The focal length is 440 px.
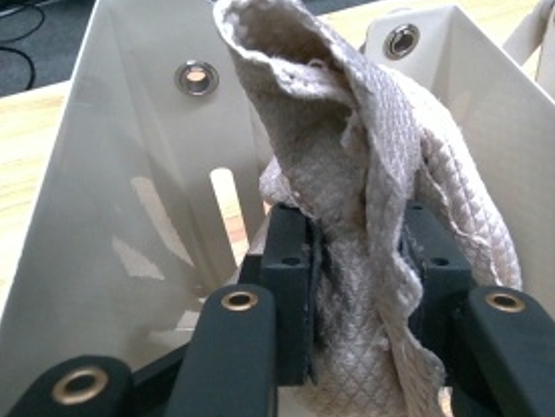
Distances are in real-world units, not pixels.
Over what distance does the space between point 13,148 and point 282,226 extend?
0.280 m

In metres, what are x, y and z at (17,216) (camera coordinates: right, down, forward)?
(-0.155, 0.005, 0.269)

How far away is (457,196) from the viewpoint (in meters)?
0.092

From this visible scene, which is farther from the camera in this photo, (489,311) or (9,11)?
(9,11)

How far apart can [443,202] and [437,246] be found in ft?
0.057

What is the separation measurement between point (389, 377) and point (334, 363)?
0.42 inches

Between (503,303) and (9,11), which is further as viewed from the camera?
(9,11)

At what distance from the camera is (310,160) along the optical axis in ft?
0.291

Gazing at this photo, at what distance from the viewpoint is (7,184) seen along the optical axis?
28.4cm

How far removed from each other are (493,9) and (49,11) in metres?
1.578

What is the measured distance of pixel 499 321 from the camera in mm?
63

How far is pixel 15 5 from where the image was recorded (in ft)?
5.051

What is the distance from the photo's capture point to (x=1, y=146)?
30.3cm

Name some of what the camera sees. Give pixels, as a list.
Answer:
- quilted cloth [360,198]
- folding rack [127,216]

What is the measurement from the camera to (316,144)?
0.289ft

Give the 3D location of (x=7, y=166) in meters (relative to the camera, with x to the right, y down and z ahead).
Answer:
(-0.175, -0.027, 0.293)

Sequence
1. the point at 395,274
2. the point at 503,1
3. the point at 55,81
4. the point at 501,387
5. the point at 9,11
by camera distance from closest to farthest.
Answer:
the point at 501,387 < the point at 395,274 < the point at 503,1 < the point at 55,81 < the point at 9,11

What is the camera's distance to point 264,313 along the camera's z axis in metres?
0.068
